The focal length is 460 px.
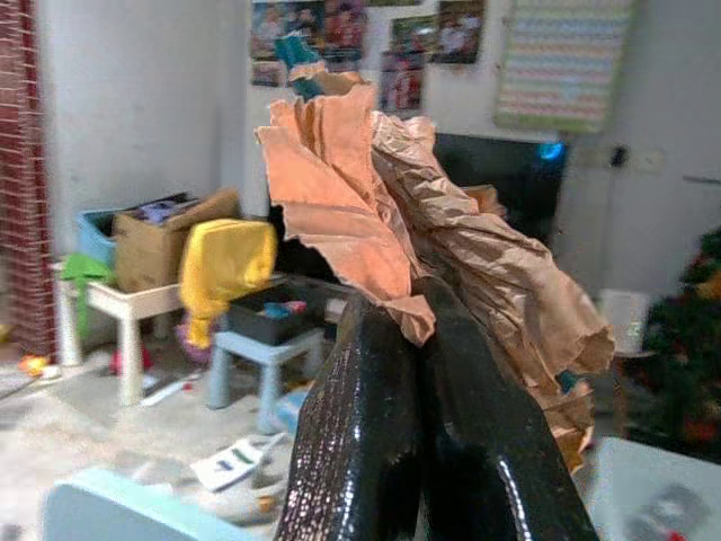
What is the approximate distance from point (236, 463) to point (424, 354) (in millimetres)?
1329

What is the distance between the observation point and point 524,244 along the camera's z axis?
10.6 cm

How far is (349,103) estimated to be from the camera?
0.09m

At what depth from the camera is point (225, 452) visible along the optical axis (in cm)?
128.2

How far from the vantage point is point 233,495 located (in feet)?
3.75

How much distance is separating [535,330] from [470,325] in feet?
0.13

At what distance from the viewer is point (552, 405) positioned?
100 mm

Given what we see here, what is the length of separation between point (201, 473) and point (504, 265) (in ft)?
4.25

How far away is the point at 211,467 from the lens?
1224 mm

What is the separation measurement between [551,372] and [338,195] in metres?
0.06

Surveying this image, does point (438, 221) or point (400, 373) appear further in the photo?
point (438, 221)

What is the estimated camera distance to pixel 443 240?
0.12m

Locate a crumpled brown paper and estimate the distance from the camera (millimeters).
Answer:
[452,237], 115 millimeters

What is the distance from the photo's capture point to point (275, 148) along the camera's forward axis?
3.62 inches

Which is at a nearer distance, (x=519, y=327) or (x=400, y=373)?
(x=400, y=373)

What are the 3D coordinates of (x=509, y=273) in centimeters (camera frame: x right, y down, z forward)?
(3.5, 0.2, 10.4)

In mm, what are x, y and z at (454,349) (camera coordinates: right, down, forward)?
(14, 12, 65)
